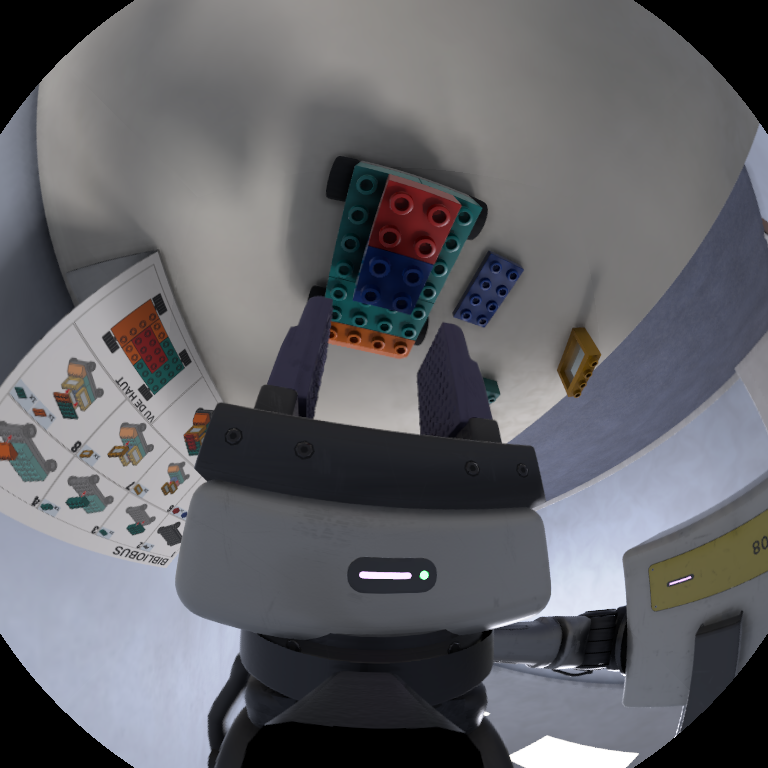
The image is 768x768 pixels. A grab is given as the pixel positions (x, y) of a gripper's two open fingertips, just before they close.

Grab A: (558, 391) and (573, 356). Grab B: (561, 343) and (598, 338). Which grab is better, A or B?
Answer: B

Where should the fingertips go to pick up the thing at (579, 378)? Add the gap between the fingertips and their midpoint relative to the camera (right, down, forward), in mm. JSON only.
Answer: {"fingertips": [[544, 368], [601, 346]], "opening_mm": 71, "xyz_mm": [196, -27, 237]}

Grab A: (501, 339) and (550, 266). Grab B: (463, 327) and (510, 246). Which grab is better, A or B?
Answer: B

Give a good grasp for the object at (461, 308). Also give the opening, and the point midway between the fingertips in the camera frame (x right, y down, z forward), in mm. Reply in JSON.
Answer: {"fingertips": [[457, 278], [512, 301]], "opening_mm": 54, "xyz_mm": [81, -74, 200]}

